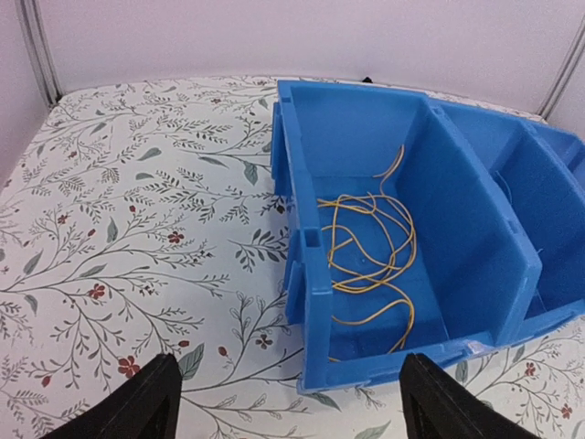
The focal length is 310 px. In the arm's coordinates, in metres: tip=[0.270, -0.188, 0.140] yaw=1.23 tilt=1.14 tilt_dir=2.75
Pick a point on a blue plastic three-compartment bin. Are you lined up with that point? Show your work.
Blue plastic three-compartment bin: pixel (470, 283)
Where the gripper would land, going straight down: (269, 405)
Offset right in the image ≈ 0.149 m
Offset up in the image ≈ 0.074 m
Image right, in the arm's axes = (cos(yaw), sin(yaw)) = (cos(1.23), sin(1.23)) = (0.334, 0.942)
Image up, in the arm's axes = (-sin(yaw), cos(yaw)) = (-0.942, 0.334)
Move = offset right × image right + offset up × image up = 0.149 × (0.334, 0.942) + 0.074 × (-0.942, 0.334) = (-0.020, 0.165) m
New position = tip + move = (0.270, -0.188) + (-0.020, 0.165) = (0.250, -0.023) m
Length of the move = √((-0.020)² + 0.165²) = 0.166 m
Lined up (within 0.02 m)? 0.166 ≥ 0.02, so no
